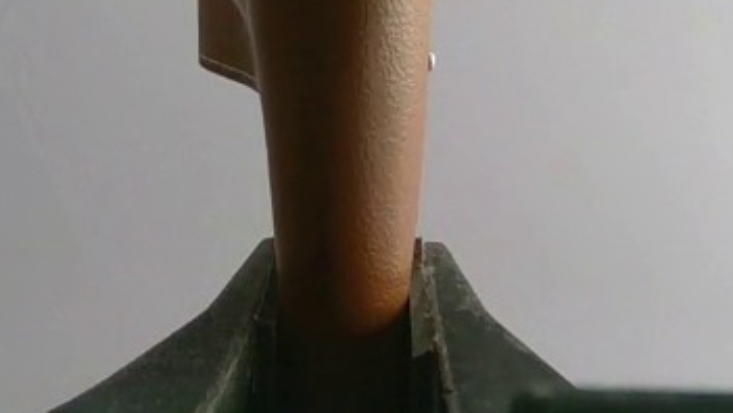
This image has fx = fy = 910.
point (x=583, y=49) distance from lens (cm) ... 71
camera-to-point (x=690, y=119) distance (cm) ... 75
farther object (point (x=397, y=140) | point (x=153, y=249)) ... point (x=153, y=249)
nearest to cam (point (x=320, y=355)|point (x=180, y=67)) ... point (x=320, y=355)
